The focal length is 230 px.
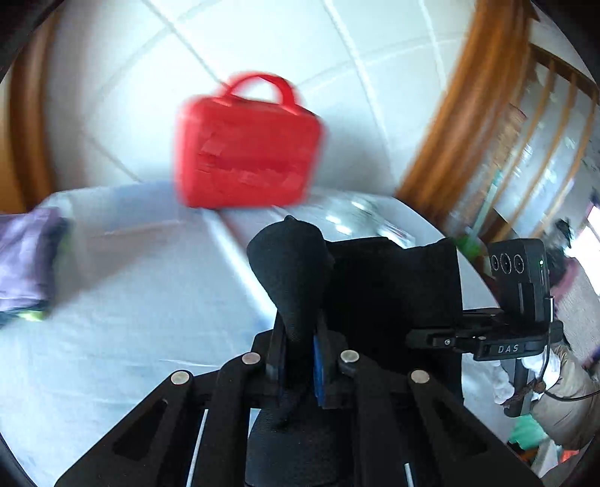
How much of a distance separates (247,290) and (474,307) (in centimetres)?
62.6

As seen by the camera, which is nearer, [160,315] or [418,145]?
[160,315]

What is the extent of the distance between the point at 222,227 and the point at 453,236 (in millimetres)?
1495

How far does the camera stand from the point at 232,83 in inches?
14.09

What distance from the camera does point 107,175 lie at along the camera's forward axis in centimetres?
55.6

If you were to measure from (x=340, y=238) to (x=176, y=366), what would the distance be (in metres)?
0.43

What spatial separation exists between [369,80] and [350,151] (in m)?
0.31

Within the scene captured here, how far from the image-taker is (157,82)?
43.7 cm

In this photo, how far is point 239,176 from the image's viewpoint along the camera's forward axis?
42.2cm

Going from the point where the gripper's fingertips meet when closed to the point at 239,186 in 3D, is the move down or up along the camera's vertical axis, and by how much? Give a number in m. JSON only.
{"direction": "up", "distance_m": 0.174}

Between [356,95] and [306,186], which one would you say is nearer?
[306,186]

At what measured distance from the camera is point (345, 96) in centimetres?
65.9

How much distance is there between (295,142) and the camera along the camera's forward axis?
417 mm

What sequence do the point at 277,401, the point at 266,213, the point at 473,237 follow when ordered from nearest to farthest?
1. the point at 277,401
2. the point at 266,213
3. the point at 473,237

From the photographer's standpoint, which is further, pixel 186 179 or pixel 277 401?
pixel 186 179

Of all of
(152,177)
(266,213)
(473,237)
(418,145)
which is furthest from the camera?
(473,237)

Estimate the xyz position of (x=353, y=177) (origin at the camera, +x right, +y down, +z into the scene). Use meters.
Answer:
(0.248, -0.341, 0.950)

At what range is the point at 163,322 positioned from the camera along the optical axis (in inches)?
11.59

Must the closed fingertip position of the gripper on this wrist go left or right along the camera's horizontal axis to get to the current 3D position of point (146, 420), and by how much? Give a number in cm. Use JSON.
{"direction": "left", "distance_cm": 4.4}

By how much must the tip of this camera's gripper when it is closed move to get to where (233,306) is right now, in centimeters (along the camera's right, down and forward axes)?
(-10.0, 4.5, 22.1)

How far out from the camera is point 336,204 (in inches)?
24.15

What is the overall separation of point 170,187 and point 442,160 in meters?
1.09

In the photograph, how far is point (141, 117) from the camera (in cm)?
49.1

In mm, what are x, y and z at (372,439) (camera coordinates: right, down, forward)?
(19, 45, 41)

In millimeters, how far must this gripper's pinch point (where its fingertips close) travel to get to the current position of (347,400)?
70

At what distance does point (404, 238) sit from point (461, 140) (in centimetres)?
66.9

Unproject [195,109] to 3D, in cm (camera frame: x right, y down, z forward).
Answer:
(-18.0, -26.1, 32.3)
